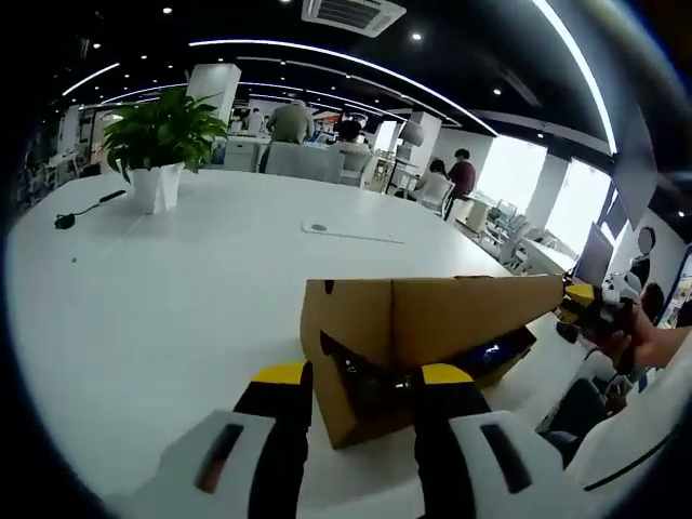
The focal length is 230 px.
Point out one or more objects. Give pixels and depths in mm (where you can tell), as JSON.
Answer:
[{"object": "brown cardboard shoe box", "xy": [348, 416]}, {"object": "flat white panel", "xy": [351, 230], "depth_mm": 628}, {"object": "white table", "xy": [173, 303], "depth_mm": 246}, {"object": "black cable", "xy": [81, 211]}, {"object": "potted plant", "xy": [160, 141]}]

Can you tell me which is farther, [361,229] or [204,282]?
[361,229]

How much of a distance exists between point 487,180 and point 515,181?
0.82 metres

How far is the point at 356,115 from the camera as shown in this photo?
3017mm

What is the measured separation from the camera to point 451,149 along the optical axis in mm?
5560

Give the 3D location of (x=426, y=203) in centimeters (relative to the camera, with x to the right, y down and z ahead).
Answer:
(93.5, -84.5, 301.8)

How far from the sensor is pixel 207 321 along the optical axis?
0.816 ft

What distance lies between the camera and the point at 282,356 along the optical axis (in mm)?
250

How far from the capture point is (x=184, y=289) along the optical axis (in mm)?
276

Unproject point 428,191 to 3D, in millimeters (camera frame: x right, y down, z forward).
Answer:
(948, -992, 2927)

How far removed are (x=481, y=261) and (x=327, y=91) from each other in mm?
6919

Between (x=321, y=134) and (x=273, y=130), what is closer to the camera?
(x=273, y=130)

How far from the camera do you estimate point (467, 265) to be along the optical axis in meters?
0.67

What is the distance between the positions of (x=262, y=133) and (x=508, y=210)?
220.08 inches

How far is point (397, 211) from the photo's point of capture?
3.180 feet

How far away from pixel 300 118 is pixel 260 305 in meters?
2.64

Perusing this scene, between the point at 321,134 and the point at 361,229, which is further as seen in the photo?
the point at 321,134

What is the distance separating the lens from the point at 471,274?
622mm
